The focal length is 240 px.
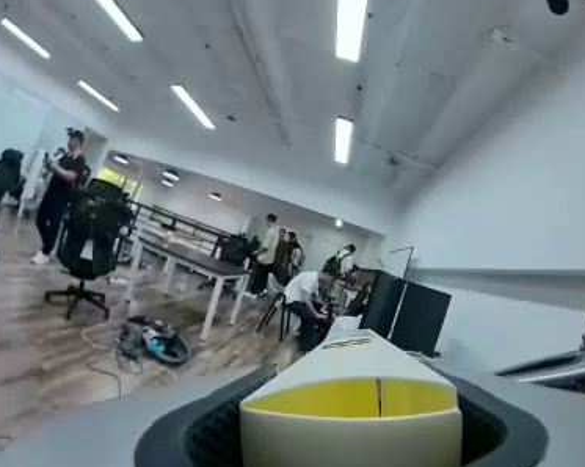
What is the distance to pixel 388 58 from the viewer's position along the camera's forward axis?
2.061 m

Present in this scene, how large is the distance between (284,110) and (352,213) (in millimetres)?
2361

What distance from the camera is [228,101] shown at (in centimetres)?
464.7

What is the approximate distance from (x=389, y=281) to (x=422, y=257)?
5.401 ft

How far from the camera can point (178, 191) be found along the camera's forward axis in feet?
19.928

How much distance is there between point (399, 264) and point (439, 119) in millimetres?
1942

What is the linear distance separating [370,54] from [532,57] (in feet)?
5.317

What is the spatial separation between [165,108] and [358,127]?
5.059m

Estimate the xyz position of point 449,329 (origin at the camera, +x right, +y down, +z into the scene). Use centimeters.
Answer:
(136.4, 86.4, 171.4)

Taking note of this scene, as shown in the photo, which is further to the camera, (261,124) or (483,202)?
(261,124)

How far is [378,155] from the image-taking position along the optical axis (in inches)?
156.04

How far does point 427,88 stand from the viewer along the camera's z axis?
217.5 cm

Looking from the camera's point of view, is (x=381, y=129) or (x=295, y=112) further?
(x=295, y=112)

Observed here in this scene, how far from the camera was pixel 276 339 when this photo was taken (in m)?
2.994

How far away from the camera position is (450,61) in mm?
1717

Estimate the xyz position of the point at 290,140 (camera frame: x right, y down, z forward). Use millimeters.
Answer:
(-75, -2004, 5026)

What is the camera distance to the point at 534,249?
2.886 ft

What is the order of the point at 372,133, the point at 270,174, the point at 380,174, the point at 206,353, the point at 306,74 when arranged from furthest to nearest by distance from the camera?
the point at 270,174 > the point at 380,174 > the point at 372,133 > the point at 306,74 > the point at 206,353

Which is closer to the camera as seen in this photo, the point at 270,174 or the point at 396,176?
the point at 396,176

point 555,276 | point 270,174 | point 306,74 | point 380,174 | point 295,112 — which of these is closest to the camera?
point 555,276

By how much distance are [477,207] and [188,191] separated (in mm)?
6142

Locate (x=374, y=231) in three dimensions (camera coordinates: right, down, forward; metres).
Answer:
(1.639, -0.059, 4.627)

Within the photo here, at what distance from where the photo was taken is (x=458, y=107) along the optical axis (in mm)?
2008
